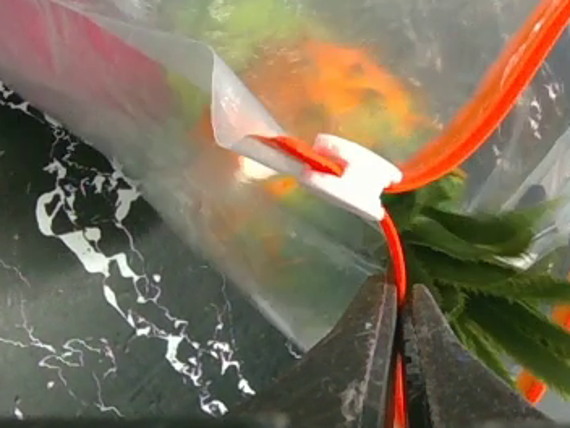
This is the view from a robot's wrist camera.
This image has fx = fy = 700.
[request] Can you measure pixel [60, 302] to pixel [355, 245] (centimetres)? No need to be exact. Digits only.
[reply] 25
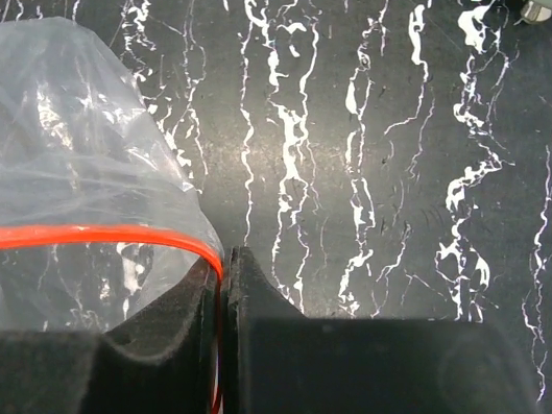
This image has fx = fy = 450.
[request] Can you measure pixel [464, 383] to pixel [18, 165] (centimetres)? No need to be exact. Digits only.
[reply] 43
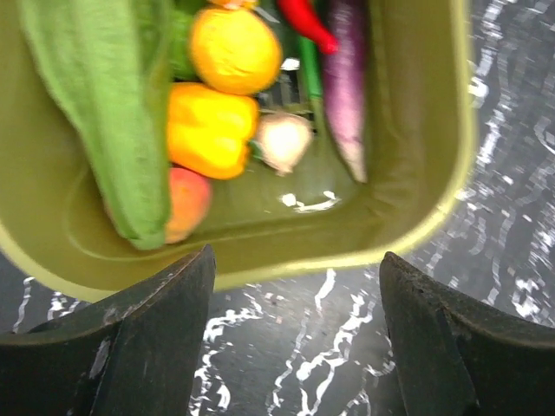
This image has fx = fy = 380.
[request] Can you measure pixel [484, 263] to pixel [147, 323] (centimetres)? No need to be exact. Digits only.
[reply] 40
